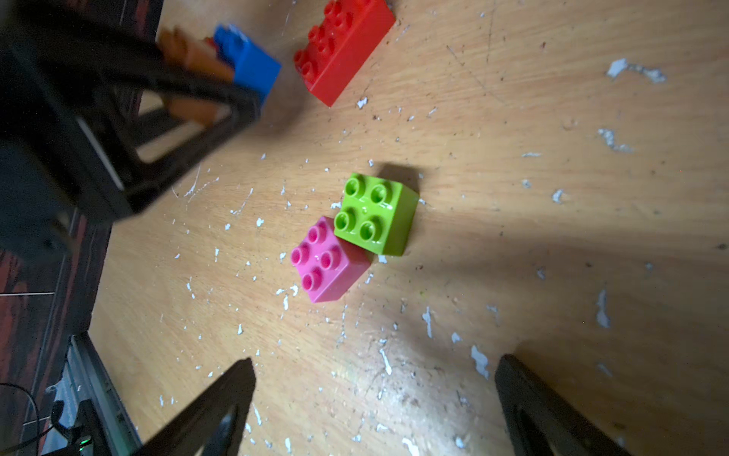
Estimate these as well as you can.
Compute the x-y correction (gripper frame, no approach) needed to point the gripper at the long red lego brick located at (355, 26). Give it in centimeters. 0.9 centimeters to the left, then 11.8 centimeters up
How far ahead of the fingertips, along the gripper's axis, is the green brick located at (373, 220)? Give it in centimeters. 4.2 centimeters
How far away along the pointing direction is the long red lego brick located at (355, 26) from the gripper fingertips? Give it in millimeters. 115 millimeters
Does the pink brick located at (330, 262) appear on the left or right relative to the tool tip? left
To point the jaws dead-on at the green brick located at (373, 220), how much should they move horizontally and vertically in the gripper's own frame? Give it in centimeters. 0.2 centimeters to the right, then 3.8 centimeters up
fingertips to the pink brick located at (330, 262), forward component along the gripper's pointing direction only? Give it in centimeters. 4.5 centimeters
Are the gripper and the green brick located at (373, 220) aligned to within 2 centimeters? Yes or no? no
